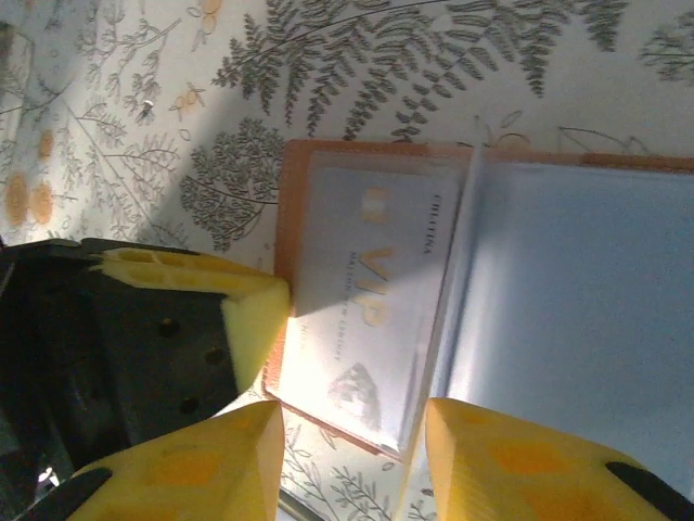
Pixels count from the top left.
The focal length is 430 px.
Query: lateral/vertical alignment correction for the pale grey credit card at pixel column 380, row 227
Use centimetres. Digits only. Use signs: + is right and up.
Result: (0.9, 2.3)
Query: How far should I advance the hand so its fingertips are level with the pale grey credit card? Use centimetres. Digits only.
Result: 6.0
